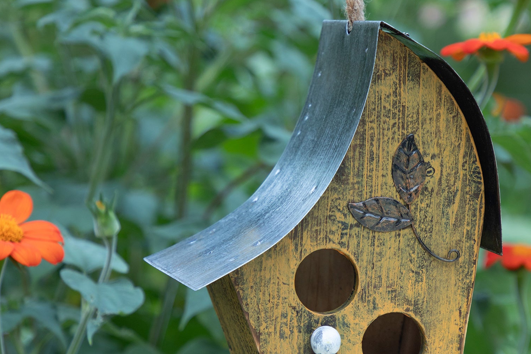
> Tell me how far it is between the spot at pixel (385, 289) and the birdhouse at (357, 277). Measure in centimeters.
approx. 1.6 centimeters
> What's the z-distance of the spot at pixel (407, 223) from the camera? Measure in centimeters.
approx. 59.8 centimeters
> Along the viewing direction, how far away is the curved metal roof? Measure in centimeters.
approx. 58.1 centimeters
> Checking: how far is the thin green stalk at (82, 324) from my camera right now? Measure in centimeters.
approx. 63.0 centimeters
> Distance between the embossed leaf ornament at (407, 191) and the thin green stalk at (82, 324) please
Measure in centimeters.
approx. 18.7 centimeters
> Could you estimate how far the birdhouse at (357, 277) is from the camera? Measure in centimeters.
approx. 59.7 centimeters
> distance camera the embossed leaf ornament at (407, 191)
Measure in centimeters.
approx. 59.8 centimeters
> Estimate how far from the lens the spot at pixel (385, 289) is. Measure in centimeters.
approx. 60.1 centimeters
